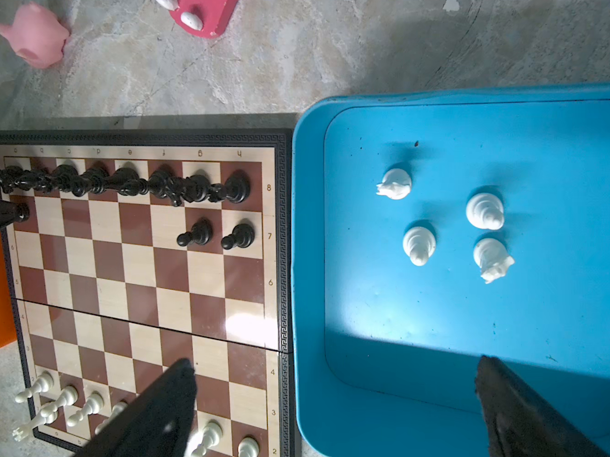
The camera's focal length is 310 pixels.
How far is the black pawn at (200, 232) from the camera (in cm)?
19.8
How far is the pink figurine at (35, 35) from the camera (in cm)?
22.8
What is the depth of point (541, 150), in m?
0.172
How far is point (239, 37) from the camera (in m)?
0.214
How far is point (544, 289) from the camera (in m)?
0.181
